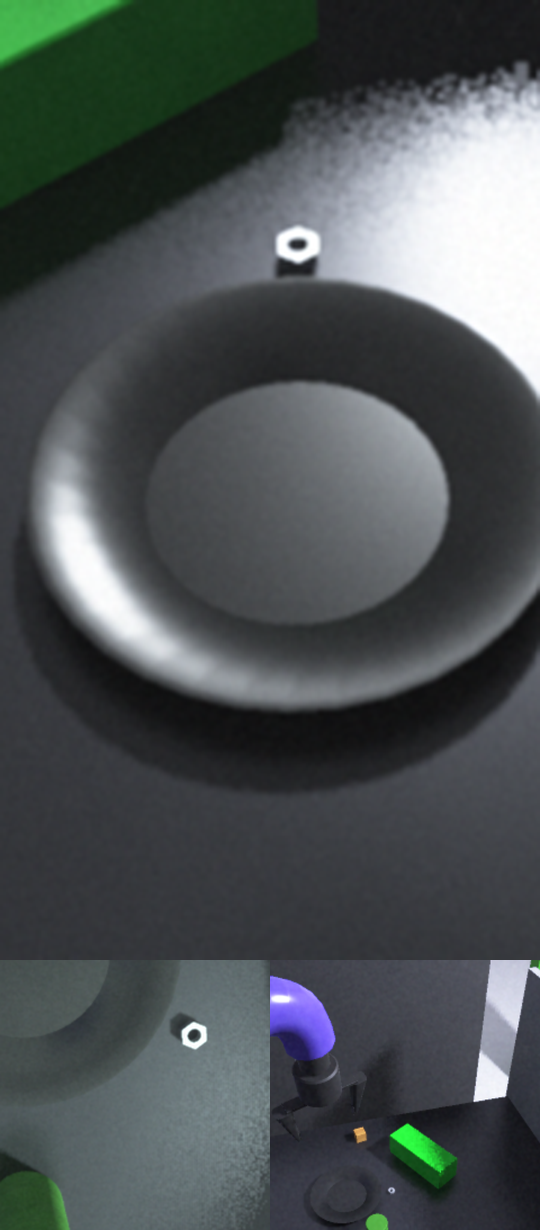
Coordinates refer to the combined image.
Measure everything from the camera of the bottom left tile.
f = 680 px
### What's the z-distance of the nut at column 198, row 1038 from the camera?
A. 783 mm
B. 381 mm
B

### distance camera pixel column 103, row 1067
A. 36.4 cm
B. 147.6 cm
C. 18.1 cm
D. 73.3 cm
A

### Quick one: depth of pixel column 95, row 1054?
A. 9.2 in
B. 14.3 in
B

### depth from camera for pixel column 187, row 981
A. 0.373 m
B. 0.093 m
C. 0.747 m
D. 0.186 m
A

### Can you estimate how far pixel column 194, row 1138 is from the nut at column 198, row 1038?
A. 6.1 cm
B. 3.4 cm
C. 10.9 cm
A

